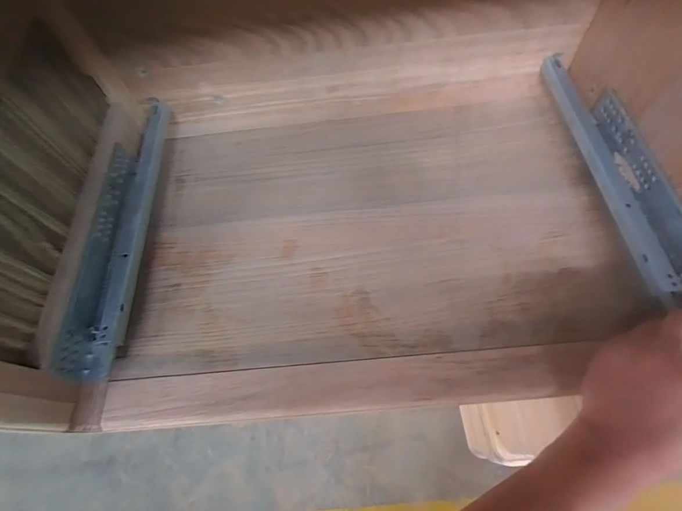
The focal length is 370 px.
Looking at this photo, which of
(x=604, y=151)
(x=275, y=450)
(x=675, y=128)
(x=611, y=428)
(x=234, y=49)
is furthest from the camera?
(x=275, y=450)

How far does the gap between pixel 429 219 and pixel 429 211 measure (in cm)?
1.0

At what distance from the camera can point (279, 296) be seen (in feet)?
1.254

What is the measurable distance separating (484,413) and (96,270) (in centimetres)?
87.7

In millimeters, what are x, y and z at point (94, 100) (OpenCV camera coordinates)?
(-290, -182, 432)

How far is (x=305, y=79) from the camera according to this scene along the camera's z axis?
1.605ft

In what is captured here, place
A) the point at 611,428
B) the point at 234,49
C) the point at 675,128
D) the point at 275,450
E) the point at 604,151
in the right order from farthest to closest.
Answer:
the point at 275,450 → the point at 234,49 → the point at 604,151 → the point at 675,128 → the point at 611,428

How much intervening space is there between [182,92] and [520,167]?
1.473ft

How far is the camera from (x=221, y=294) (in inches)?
15.98

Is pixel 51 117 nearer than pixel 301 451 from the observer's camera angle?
Yes

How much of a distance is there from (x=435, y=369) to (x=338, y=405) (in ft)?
0.315

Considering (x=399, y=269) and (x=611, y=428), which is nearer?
(x=611, y=428)

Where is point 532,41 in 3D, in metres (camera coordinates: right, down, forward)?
(0.240, -0.268, 0.459)

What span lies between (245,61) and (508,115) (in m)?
0.347

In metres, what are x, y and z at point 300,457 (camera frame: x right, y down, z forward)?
(-0.137, 0.686, 1.246)

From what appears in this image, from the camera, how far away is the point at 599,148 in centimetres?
40.3

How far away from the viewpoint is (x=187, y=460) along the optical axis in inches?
46.78

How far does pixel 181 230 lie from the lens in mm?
444

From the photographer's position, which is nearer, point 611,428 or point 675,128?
point 611,428

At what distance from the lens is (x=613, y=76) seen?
0.417 metres

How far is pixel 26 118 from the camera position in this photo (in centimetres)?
34.6

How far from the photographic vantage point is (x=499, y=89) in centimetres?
50.0

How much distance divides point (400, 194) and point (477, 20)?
22.9cm
